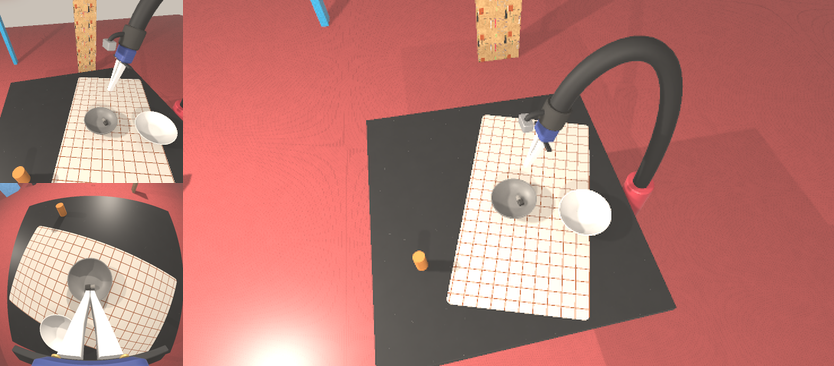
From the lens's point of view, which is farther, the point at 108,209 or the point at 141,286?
the point at 108,209

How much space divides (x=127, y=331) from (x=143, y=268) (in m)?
0.244

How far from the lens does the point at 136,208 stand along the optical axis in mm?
369

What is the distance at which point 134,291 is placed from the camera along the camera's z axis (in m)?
0.319

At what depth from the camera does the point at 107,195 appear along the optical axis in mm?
1158

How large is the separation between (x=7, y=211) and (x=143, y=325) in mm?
2892

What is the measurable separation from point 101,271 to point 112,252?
0.273 ft

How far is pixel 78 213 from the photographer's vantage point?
1.226 feet

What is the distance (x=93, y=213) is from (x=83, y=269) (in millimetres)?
260

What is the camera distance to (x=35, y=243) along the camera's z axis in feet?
1.191

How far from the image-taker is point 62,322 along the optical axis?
31.1cm

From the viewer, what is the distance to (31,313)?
0.324 m

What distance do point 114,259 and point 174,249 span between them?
0.326 m

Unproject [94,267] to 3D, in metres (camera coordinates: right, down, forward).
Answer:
(0.010, -0.024, 0.328)

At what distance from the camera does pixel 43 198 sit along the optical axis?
48.12 inches

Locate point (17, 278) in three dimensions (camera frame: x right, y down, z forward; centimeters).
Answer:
(-33.5, 1.5, 34.7)

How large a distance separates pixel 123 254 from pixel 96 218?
0.623 ft

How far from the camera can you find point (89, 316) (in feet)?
1.034

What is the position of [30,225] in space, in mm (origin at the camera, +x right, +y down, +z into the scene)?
(-308, -255, 383)
